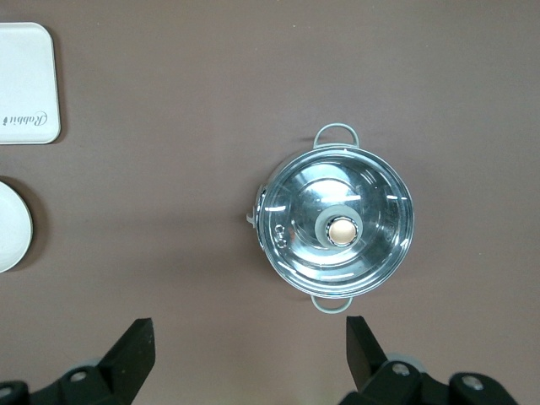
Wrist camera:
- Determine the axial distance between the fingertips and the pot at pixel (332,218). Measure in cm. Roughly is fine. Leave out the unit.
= 30
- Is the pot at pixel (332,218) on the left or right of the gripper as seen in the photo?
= right
